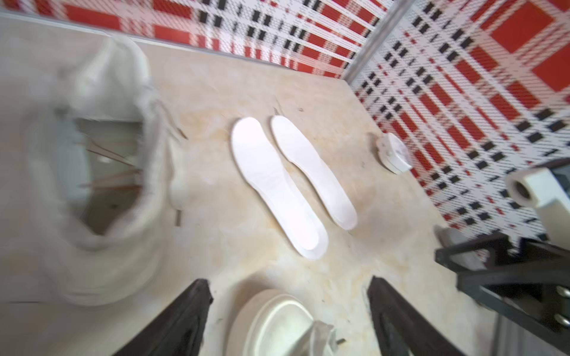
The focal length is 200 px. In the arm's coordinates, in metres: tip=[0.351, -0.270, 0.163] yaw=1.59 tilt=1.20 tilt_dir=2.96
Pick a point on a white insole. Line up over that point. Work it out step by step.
White insole: pixel (295, 146)
Spot straight below the gripper: (218, 320)
Gap right in the image ≈ 0.088 m
Gap up in the image ≈ 0.263 m
Image right, in the arm's axes = (cos(yaw), sin(yaw)) = (cos(1.59), sin(1.59)) = (-0.019, 1.000)
Image up, in the arm's axes = (-sin(yaw), cos(yaw)) = (-1.000, -0.019)
Move = gap right * image right + gap up * image up = 0.088 * (-0.019, 1.000) + 0.263 * (-1.000, -0.019) = (-0.265, 0.083) m
New position = tip + move = (0.351, -0.270) + (-0.265, 0.083) = (0.086, -0.187) m
Length of the move = sqrt((-0.265)^2 + 0.083^2) = 0.278 m
Lined up to begin with (within 0.02 m)? 0.278 >= 0.02, so no
